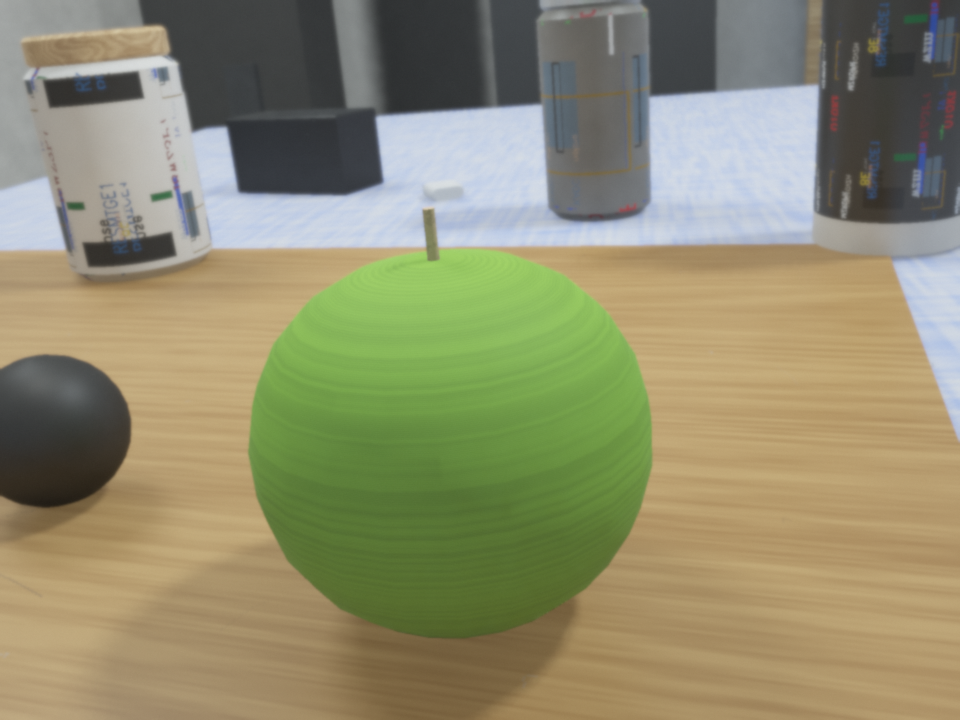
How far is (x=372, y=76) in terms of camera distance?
3.413 m

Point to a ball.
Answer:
(59, 430)

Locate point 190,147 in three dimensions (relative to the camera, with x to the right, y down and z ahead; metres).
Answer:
(-0.161, -0.118, 0.509)

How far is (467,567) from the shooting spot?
0.512ft

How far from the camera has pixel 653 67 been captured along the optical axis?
1871 millimetres

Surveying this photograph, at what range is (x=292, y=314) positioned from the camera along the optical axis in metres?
0.417

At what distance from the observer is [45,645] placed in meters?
0.200

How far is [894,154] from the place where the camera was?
407 mm

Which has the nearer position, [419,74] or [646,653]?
[646,653]

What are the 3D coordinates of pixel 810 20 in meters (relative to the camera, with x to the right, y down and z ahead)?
(0.762, -0.782, 2.110)

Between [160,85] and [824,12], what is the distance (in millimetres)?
332

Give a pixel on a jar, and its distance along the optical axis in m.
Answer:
[595,108], 0.520 m

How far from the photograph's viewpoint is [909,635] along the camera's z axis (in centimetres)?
17.9

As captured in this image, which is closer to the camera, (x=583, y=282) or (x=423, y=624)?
(x=423, y=624)

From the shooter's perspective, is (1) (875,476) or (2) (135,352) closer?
(1) (875,476)

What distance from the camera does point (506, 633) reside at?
190mm

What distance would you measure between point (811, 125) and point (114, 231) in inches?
25.00

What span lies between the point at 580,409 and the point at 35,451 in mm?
154

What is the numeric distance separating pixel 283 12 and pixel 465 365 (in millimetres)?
3011
